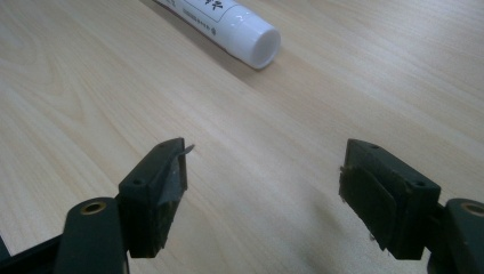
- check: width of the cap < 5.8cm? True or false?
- True.
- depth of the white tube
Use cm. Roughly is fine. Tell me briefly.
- Roughly 15cm.
